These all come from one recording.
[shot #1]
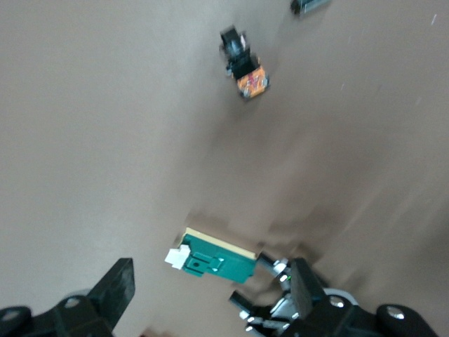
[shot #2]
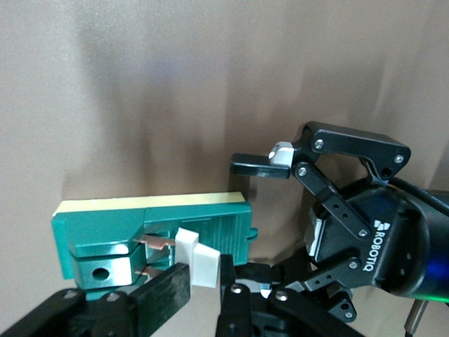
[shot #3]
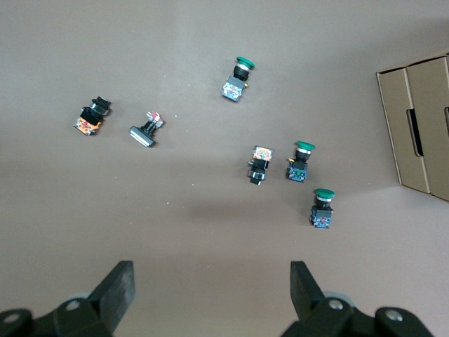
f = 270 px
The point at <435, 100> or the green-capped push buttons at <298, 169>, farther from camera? the green-capped push buttons at <298, 169>
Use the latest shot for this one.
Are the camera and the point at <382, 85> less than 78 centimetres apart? yes
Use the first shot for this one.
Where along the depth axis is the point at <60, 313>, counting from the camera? 10.1 centimetres
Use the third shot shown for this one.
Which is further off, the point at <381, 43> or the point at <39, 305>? the point at <39, 305>
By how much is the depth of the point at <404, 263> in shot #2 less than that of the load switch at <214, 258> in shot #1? 23.3 centimetres
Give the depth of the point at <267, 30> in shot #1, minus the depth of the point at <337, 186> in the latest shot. -26.2 centimetres
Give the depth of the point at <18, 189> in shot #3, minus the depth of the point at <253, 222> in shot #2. 36.0 centimetres
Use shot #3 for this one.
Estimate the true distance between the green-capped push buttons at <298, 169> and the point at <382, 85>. 23.3 centimetres
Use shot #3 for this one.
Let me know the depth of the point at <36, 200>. 57.6 centimetres
